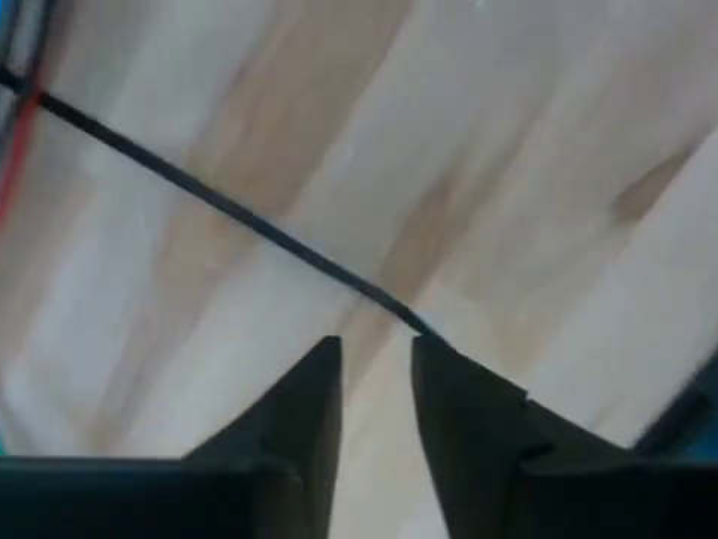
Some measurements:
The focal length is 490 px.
### The gripper must shift which way to line up with the ziptie seen at (x=220, y=208), left or right?
Left.

### Please report the up or down distance, in the wrist camera image, between the gripper's pointing line and the ziptie seen at (x=220, y=208). No need to be exact. Spell it out.
Up: three centimetres.

### Measured only along the gripper's pointing direction, how far away from the fingertips is the ziptie seen at (x=220, y=208)? No need to be exact. Spell it out.
Two centimetres.

